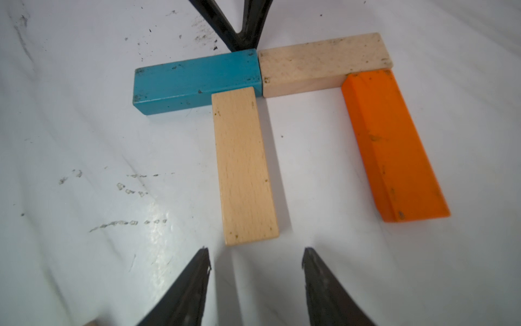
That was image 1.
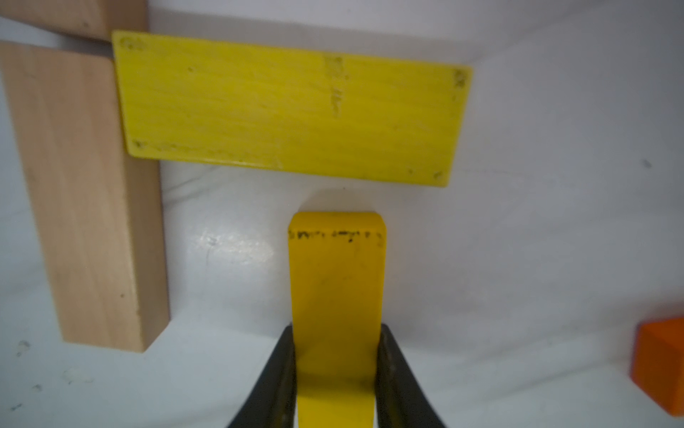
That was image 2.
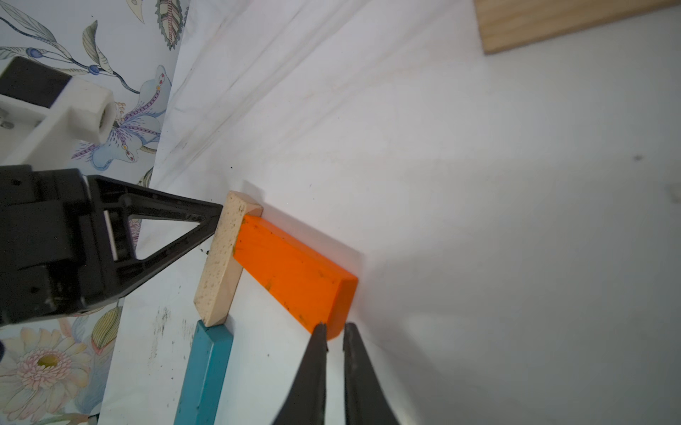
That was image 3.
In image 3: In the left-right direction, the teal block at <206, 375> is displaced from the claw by 3 inches left.
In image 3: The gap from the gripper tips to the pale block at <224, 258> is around 4 inches.
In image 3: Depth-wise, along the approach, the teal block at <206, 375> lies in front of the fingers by 1 inch.
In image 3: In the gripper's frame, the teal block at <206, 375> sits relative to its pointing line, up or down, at 3 inches down.
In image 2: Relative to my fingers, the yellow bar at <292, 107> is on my left.
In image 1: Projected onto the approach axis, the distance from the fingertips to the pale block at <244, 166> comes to 1 inch.
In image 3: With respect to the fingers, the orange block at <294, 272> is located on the left.
